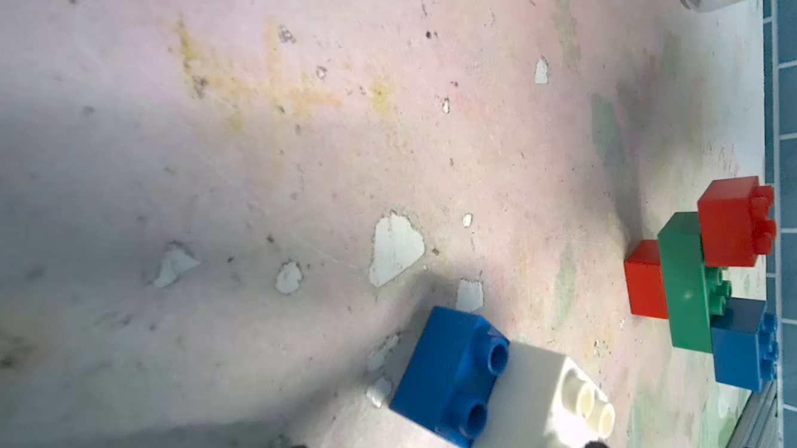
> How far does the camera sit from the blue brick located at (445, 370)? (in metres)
The blue brick located at (445, 370) sits about 0.11 metres away.
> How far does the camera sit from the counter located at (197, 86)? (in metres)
The counter located at (197, 86) sits about 0.08 metres away.
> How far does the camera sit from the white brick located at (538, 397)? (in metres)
The white brick located at (538, 397) sits about 0.11 metres away.
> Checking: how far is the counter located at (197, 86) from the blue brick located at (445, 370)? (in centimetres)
I get 9 centimetres.
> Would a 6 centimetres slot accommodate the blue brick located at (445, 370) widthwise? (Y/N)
Y
